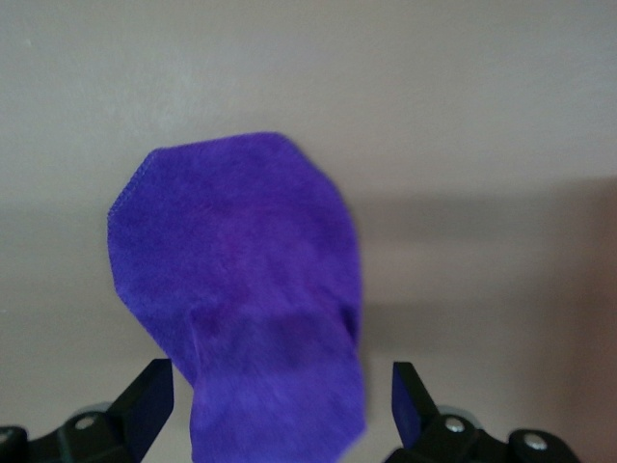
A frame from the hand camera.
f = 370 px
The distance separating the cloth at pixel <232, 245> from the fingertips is 10.0 cm.
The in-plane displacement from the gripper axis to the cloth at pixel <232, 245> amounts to 3.8 cm to the left and 4.3 cm up.
